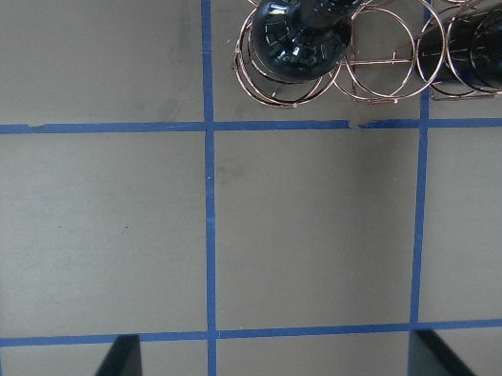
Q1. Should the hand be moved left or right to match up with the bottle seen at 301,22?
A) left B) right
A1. B) right

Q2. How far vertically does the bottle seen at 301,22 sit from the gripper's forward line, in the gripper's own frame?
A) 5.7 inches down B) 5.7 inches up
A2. B) 5.7 inches up

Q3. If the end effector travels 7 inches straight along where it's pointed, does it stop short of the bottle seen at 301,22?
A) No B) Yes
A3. A) No

